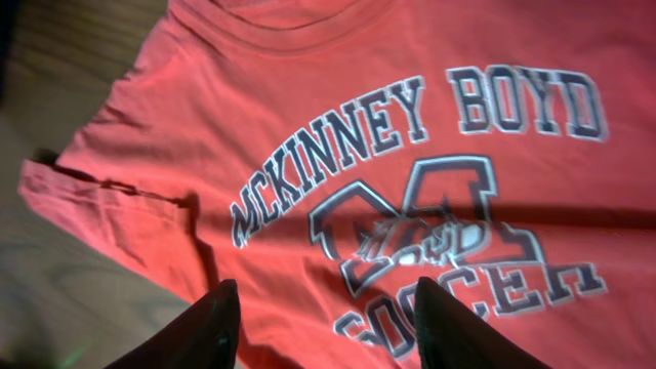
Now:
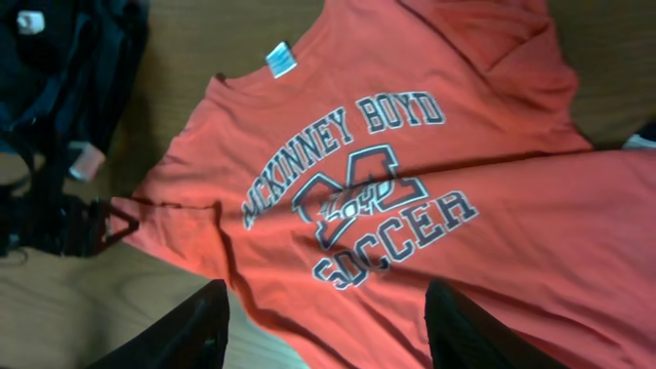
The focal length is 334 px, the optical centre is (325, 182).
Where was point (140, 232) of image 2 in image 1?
[76, 218]
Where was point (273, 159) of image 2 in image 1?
[285, 145]
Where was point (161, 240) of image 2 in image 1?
[108, 236]
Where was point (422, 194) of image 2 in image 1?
[535, 258]
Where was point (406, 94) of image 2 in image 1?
[546, 73]
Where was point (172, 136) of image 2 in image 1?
[114, 76]
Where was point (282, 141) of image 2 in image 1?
[303, 119]
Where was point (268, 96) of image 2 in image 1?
[283, 30]
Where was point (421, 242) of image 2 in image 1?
[501, 309]
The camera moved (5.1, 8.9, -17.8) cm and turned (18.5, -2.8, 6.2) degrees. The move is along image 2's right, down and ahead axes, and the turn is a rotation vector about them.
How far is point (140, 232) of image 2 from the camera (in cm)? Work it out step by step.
In image 1: (76, 218)
Lens distortion: small
With the camera's turn undone = (76, 218) rotated by (-18.5, 2.8, -6.2) degrees = (88, 361)
Parallax in y = 361 − 232 = 129 px
Pixels from centre = 361 − 182 = 179 px
Depth = (focal length × move down − pixels from centre × move ahead) / parallax = (334 × 8.9 − 179 × (-17.8)) / 129 = (2972.6 − (-3186.2)) / 129 = 6158.8 / 129 = 47.7 cm
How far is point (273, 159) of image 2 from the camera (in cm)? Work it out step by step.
In image 1: (285, 145)
Lens distortion: small
With the camera's turn undone = (285, 145) rotated by (-18.5, 2.8, -6.2) degrees = (303, 258)
Parallax in y = 258 − 159 = 99 px
Pixels from centre = 258 − 182 = 76 px
Depth = (focal length × move down − pixels from centre × move ahead) / parallax = (334 × 8.9 − 76 × (-17.8)) / 99 = (2972.6 − (-1352.8)) / 99 = 4325.4 / 99 = 43.7 cm
